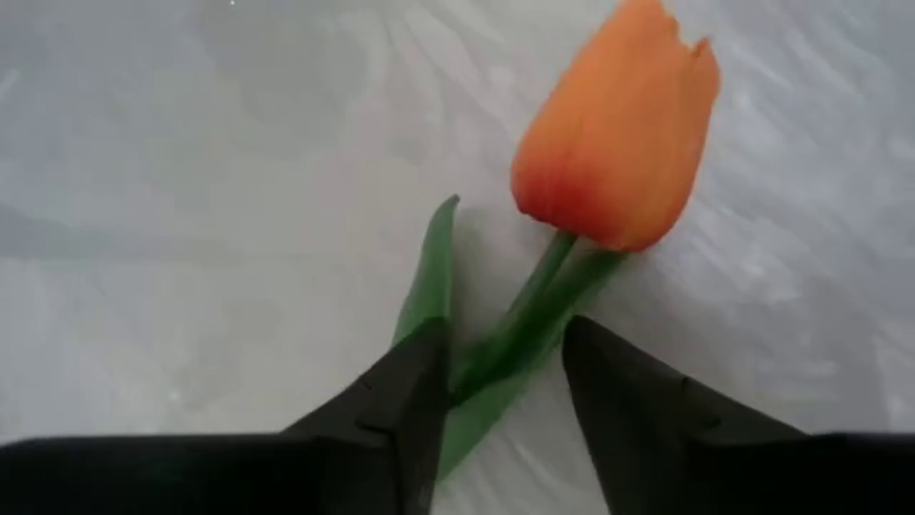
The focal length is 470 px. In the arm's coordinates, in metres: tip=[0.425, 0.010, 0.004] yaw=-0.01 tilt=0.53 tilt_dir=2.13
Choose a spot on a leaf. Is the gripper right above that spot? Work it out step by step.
Leaf: pixel (426, 302)
Spot straight below the gripper: (508, 339)
Offset right in the picture ≈ -0.020 m
Offset up in the picture ≈ 0.009 m
Picture right, in the arm's axes = (cos(yaw), sin(yaw)) = (cos(-0.01), sin(-0.01)) = (1.000, -0.010)
Picture up, in the arm's axes = (-sin(yaw), cos(yaw)) = (0.010, 1.000)
Move = offset right × picture right + offset up × picture up = -0.020 × (1.000, -0.010) + 0.009 × (0.010, 1.000) = (-0.020, 0.009) m
Goal = tip + move = (0.425, 0.010) + (-0.020, 0.009) = (0.405, 0.019) m
Length of the move = √((-0.020)² + 0.009²) = 0.022 m
Lined up (within 0.02 m)? 0.022 ≥ 0.02, so no
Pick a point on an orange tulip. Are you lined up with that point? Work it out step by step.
Orange tulip: pixel (605, 165)
Spot straight below the gripper: (508, 339)
Offset right in the picture ≈ 0.024 m
Offset up in the picture ≈ 0.030 m
Picture right, in the arm's axes = (cos(yaw), sin(yaw)) = (cos(-0.01), sin(-0.01)) = (1.000, -0.010)
Picture up, in the arm's axes = (-sin(yaw), cos(yaw)) = (0.010, 1.000)
Move = offset right × picture right + offset up × picture up = 0.024 × (1.000, -0.010) + 0.030 × (0.010, 1.000) = (0.024, 0.030) m
Goal = tip + move = (0.425, 0.010) + (0.024, 0.030) = (0.449, 0.040) m
Length of the move = √(0.024² + 0.030²) = 0.038 m
Lined up (within 0.02 m)? 0.038 ≥ 0.02, so no
